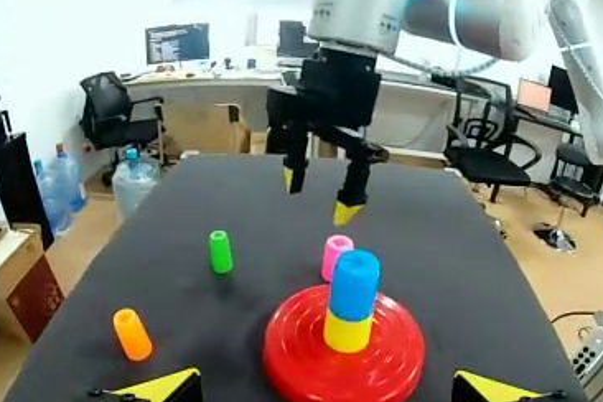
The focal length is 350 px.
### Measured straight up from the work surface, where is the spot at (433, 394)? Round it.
0 inches.

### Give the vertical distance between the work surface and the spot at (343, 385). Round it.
1 inch.

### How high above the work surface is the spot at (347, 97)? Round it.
10 inches.

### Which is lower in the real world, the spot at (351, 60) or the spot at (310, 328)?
The spot at (310, 328).

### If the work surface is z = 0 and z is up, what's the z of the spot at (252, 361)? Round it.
0 inches.

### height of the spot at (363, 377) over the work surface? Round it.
1 inch.

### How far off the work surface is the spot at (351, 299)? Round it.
4 inches.

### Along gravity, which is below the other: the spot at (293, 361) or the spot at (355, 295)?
The spot at (293, 361).

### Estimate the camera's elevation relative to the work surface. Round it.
12 inches.

